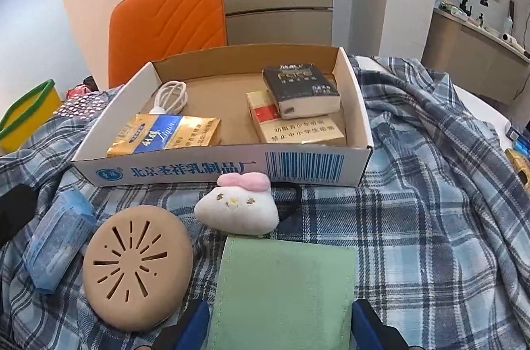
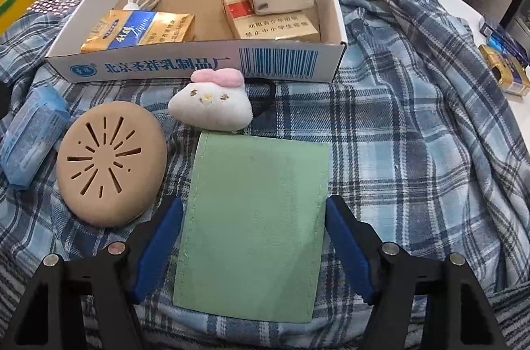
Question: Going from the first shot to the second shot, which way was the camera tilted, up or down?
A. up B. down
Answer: B.

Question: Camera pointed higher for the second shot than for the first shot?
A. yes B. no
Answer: B.

